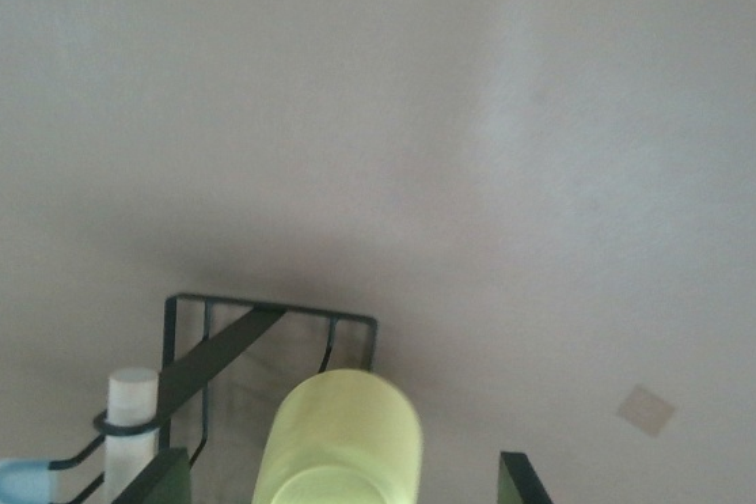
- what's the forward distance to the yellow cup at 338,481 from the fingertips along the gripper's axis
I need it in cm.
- 2.2 cm from the fingertips.
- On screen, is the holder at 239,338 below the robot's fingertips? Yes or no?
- No.
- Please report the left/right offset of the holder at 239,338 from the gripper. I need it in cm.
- 6.6 cm to the left or so.
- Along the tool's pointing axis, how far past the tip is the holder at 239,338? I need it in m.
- That'd be 0.119 m.
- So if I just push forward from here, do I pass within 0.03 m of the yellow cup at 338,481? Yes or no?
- Yes.
